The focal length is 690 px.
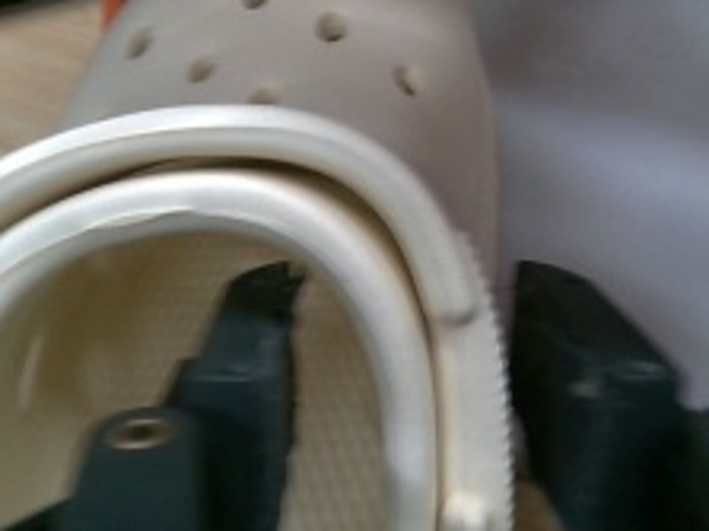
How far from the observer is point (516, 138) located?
0.207m

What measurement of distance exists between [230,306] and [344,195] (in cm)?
2.2

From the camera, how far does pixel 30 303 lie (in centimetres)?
9.1

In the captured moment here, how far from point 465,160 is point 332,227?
0.045m

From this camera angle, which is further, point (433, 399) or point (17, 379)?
point (17, 379)

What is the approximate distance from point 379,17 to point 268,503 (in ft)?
0.293

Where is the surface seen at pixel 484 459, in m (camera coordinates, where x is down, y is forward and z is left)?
(0.022, 0.079, -0.015)

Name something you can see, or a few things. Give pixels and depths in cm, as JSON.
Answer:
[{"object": "clog", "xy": [313, 46], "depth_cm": 11.7}]

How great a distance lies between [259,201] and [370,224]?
13mm

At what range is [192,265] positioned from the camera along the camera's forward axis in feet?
0.430

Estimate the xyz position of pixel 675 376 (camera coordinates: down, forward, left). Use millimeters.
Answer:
(12, 74, -34)

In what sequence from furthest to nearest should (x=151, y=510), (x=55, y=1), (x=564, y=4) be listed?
(x=55, y=1) > (x=564, y=4) > (x=151, y=510)

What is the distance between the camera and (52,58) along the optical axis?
0.874 ft

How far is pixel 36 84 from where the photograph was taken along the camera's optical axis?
259 millimetres

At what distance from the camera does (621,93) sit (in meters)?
0.212

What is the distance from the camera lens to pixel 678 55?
218mm

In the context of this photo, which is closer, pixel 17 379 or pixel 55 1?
pixel 17 379

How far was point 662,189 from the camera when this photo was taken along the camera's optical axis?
190 millimetres
